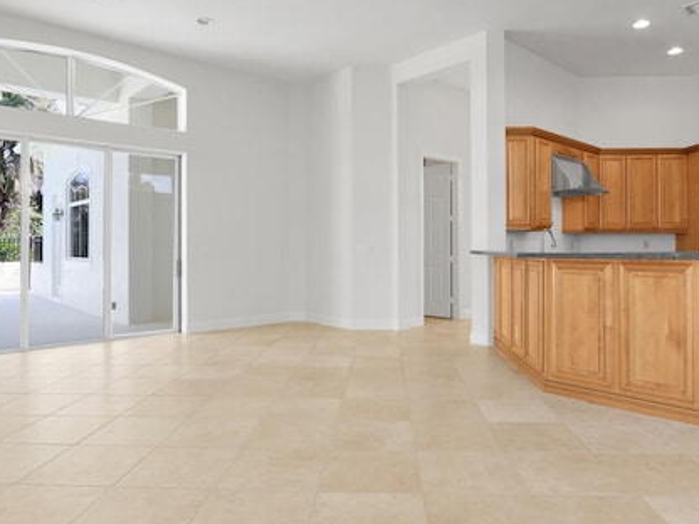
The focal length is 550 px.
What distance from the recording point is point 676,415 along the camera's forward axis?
3563 mm

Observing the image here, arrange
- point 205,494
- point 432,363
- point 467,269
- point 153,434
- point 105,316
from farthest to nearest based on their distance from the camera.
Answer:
point 467,269, point 105,316, point 432,363, point 153,434, point 205,494

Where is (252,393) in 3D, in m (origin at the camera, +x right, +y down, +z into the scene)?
(-0.73, 0.98, 4.12)

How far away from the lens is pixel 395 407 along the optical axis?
3.81 metres

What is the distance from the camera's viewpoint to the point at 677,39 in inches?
248

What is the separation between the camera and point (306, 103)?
7834 millimetres

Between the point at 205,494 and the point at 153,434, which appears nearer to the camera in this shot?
the point at 205,494

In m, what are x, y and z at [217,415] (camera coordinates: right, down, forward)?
(-0.86, 0.99, 3.60)

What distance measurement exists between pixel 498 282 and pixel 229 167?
3803 millimetres

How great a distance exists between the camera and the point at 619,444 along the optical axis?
314cm

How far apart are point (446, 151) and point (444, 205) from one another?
837mm

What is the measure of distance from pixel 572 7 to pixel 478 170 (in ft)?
6.00

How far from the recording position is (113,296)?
638cm

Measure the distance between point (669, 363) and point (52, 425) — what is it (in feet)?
12.7

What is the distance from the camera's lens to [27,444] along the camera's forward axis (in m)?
3.07

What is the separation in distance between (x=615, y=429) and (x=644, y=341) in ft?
2.12

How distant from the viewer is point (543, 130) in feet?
21.3

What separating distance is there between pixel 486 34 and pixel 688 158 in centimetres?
375

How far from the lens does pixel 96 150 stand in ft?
20.3

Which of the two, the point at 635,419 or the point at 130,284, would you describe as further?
the point at 130,284

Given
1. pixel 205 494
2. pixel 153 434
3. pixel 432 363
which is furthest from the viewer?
pixel 432 363

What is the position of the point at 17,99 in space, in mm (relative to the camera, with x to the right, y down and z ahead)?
(-3488, -1705, 5509)

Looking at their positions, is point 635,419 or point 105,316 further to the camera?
point 105,316
